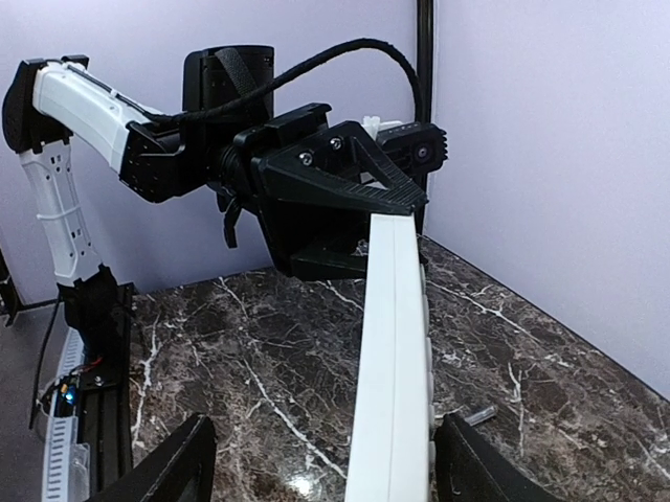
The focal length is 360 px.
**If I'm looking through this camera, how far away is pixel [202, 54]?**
229 millimeters

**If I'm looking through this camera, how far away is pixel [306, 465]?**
352 millimeters

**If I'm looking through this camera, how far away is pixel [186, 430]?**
77 millimeters

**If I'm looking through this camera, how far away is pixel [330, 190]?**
164 millimeters

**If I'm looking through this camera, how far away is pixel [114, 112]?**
277 millimeters

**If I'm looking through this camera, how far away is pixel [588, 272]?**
513 millimeters

